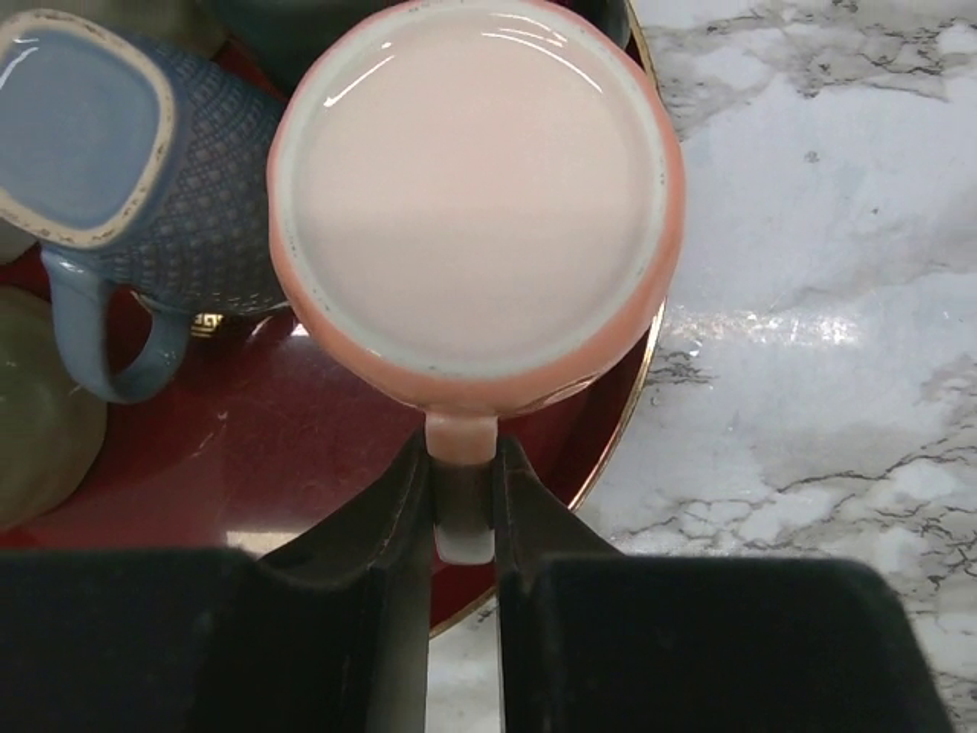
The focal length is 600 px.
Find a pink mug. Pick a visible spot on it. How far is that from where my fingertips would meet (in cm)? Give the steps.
Where the fingertips would meet: at (466, 449), depth ≈ 14.9 cm
Pink mug: at (477, 179), depth ≈ 10.8 cm
Forward = object depth - fingertip depth = 10.8 - 14.9 = -4.1 cm
Right of the fingertips ≈ 0.4 cm
Down from the fingertips ≈ -5.4 cm
Distance = sqrt(forward^2 + right^2 + down^2) = sqrt((-4.1)^2 + 0.4^2 + (-5.4)^2) = 6.8 cm
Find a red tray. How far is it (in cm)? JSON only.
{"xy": [263, 435], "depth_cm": 20.8}
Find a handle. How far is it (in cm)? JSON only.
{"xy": [80, 293], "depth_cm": 13.5}
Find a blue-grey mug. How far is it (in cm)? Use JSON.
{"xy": [133, 144], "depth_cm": 11.5}
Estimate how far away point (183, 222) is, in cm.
12.5
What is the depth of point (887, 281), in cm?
20.0
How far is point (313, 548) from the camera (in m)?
0.079
